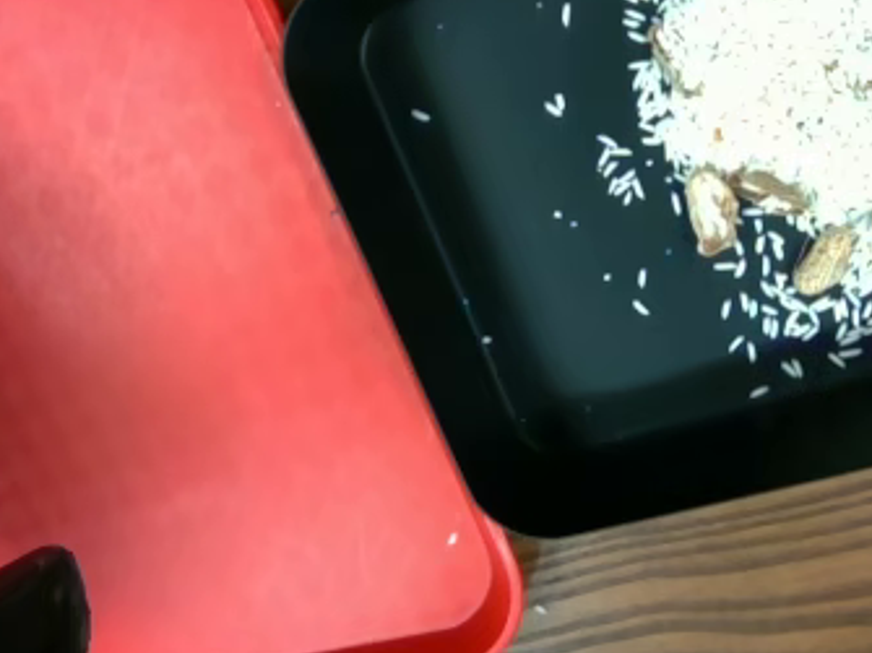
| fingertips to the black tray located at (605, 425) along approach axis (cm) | 18.0 |
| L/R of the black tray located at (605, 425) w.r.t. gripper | right |
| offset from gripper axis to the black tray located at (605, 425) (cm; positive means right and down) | (4.0, 10.0) |
